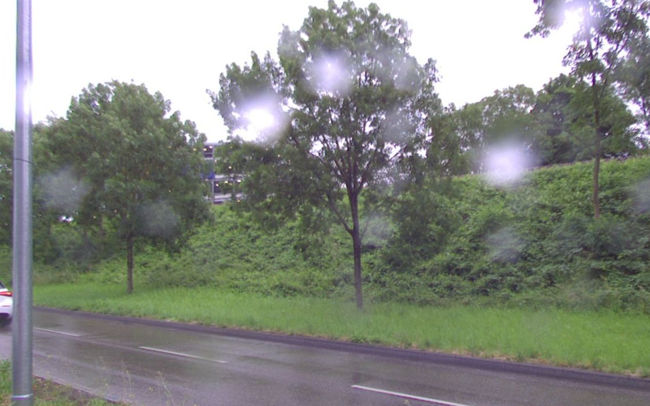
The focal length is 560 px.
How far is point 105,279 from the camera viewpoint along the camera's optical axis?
34570 mm

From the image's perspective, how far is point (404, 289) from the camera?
67.3ft

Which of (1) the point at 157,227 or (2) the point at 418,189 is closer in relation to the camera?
(2) the point at 418,189

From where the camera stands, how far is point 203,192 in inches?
1092

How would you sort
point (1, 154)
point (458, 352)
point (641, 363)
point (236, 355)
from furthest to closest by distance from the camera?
point (1, 154)
point (236, 355)
point (458, 352)
point (641, 363)

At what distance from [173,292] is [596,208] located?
1875 centimetres

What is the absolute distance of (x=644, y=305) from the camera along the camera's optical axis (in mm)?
13944

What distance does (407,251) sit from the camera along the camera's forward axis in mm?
15422

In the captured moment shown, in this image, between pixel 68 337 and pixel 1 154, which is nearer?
pixel 68 337

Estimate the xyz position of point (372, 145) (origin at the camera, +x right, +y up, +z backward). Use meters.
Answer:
(1.51, 1.74, -17.90)

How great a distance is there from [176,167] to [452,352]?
61.7 feet

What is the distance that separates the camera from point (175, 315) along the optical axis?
58.6 ft

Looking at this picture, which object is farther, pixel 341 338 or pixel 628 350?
pixel 341 338

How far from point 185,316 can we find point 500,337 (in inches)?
411

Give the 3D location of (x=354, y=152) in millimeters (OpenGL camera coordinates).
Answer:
(937, 1496, -17549)

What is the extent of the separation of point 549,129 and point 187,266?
2294 centimetres

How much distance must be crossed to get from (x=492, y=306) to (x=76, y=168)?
18905 mm

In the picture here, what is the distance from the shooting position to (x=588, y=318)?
1386 cm

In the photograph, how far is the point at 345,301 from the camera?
67.5ft

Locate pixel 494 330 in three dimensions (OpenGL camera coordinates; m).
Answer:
(3.77, -2.76, -12.24)

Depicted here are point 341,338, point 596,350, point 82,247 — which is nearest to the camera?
point 596,350

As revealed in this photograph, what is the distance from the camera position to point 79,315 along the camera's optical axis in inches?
835

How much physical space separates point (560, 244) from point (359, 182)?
7.41 m
